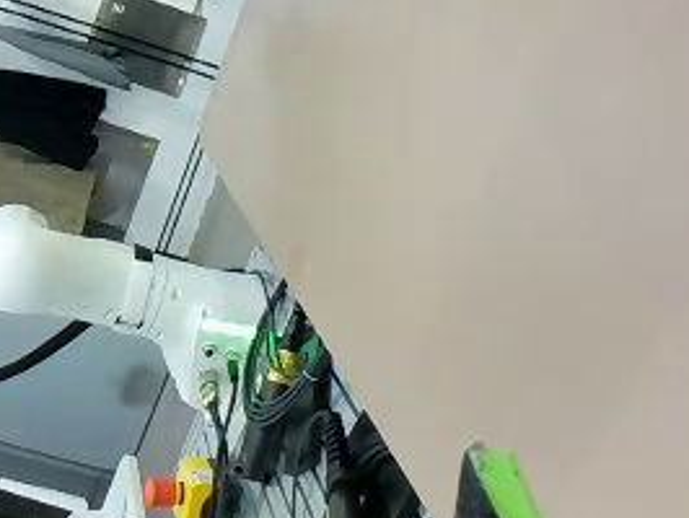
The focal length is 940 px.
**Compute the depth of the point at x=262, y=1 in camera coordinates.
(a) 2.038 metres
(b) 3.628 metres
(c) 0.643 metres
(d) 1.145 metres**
(d)

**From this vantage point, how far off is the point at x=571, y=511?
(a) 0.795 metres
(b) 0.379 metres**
(b)

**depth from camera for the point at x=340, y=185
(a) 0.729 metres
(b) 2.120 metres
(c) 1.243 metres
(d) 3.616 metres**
(a)

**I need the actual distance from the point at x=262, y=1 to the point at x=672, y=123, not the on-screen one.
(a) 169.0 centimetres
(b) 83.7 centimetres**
(b)

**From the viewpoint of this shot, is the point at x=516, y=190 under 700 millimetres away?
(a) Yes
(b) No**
(a)

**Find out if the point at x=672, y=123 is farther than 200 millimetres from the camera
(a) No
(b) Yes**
(b)

